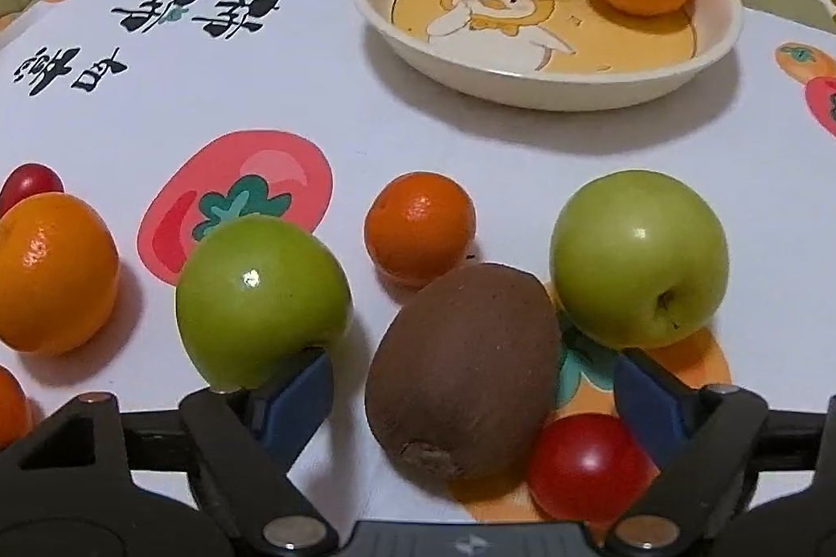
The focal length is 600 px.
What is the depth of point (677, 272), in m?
0.154
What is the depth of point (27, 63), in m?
0.299
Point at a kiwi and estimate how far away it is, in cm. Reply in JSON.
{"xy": [461, 387], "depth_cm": 11.8}
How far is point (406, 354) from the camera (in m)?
0.126
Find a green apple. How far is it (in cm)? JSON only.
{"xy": [640, 246], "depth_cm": 15.6}
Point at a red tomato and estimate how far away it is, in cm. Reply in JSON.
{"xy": [273, 173], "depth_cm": 23.4}
